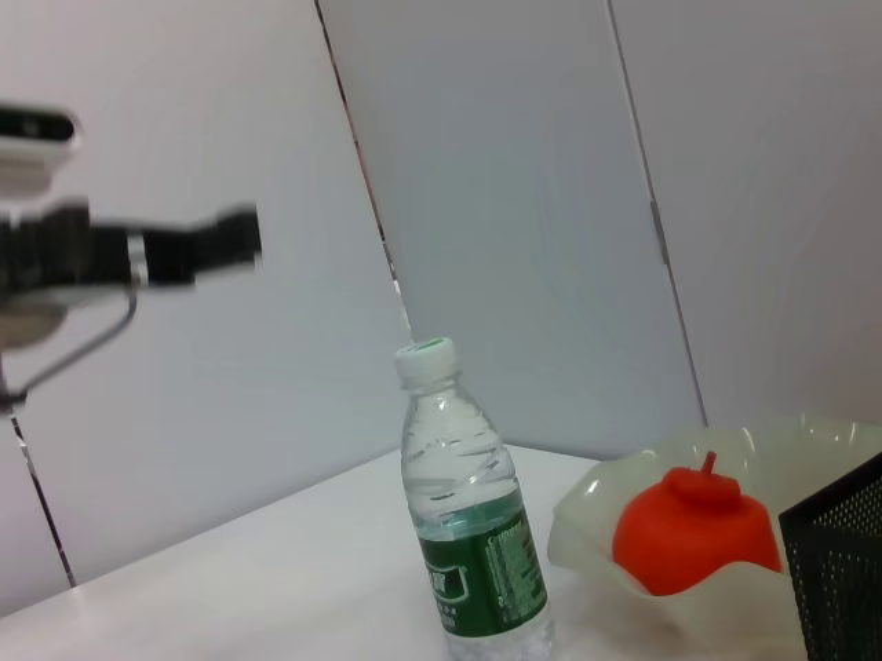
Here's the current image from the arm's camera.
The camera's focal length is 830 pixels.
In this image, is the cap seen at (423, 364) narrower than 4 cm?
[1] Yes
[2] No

[1]

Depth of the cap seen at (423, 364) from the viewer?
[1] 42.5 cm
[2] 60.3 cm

[1]

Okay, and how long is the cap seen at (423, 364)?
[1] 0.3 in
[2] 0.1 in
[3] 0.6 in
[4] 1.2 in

[4]

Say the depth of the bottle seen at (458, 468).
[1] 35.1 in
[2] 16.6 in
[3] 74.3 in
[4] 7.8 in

[2]

